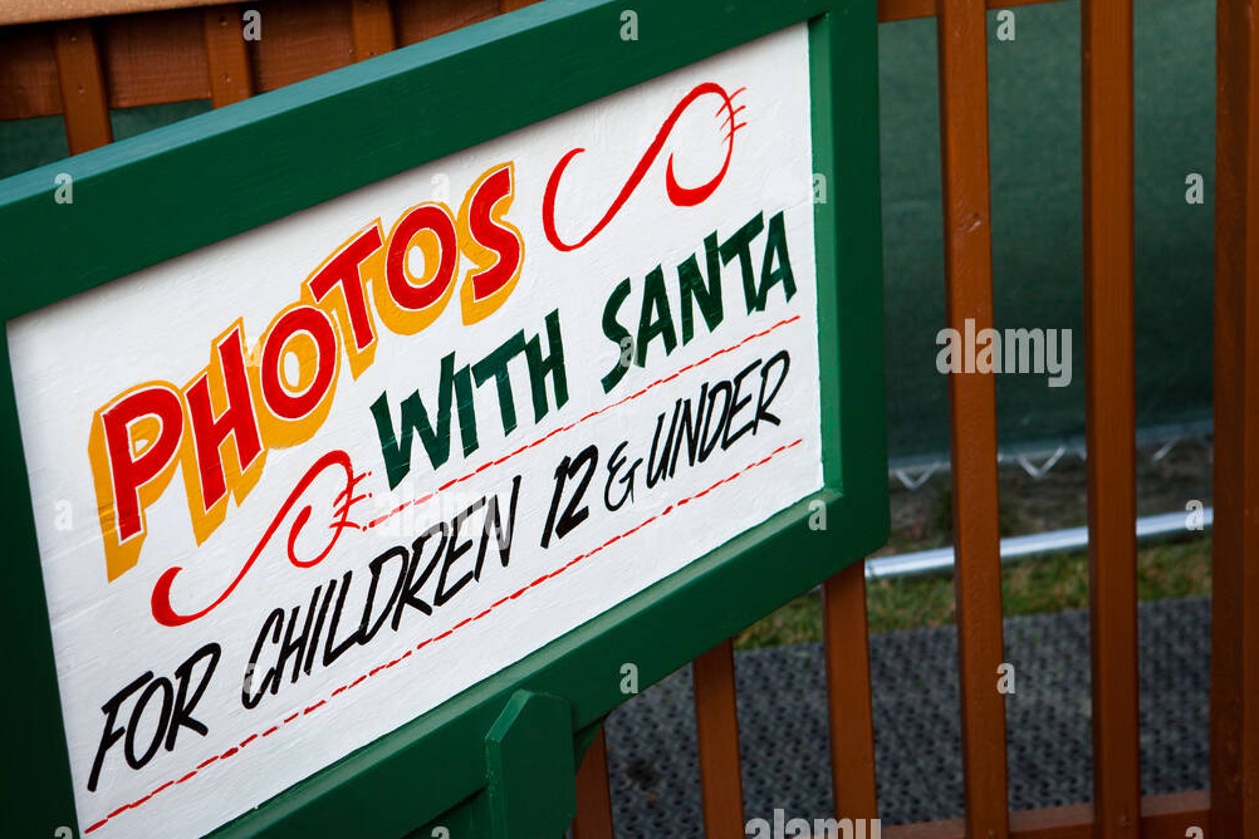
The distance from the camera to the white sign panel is 161 cm.
